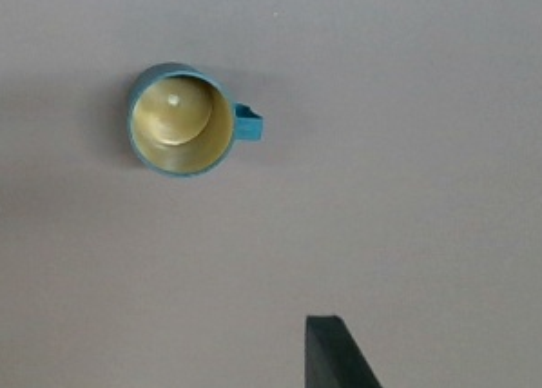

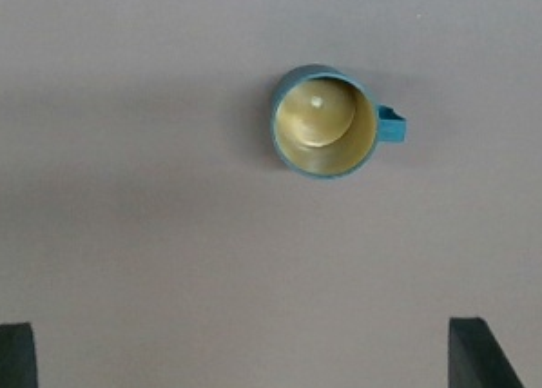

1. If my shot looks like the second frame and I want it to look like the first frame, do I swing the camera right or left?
right
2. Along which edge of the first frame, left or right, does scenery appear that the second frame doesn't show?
right
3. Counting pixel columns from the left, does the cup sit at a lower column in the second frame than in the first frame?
no
